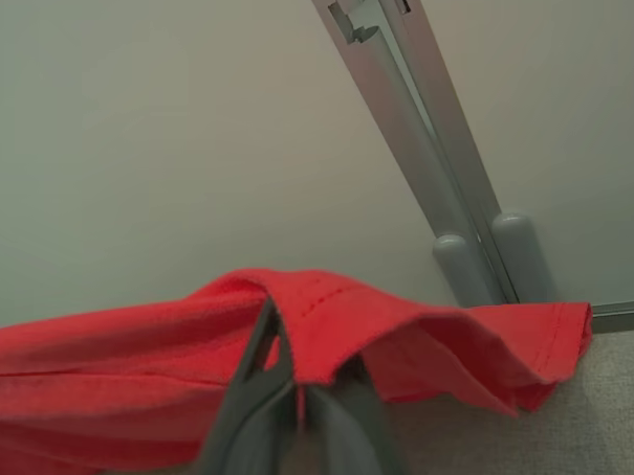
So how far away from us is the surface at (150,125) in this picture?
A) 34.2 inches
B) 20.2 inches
B)
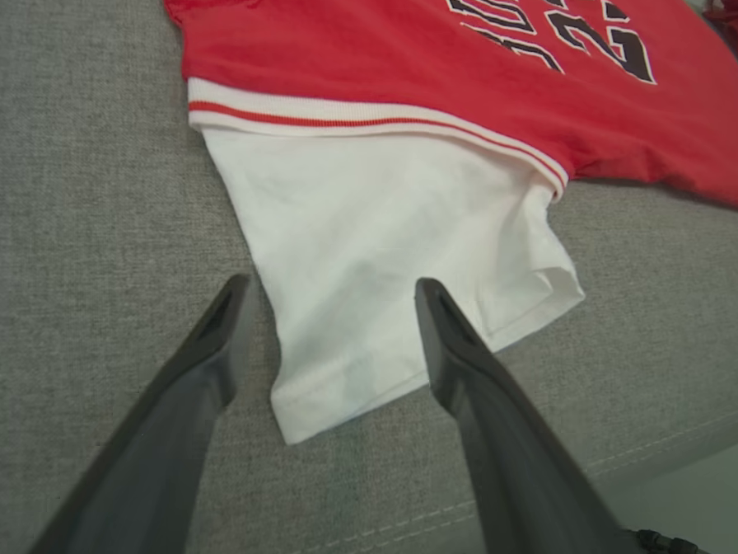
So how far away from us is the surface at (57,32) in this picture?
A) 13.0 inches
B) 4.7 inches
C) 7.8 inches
B)
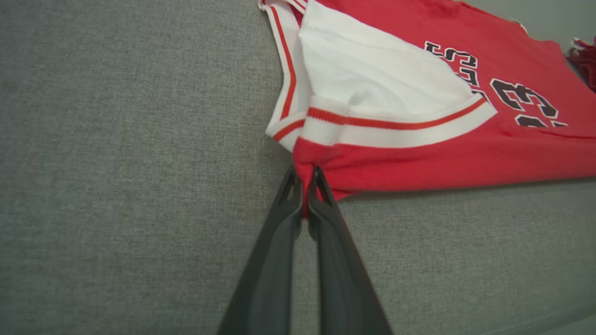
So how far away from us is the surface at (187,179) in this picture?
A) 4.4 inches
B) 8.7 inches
A)
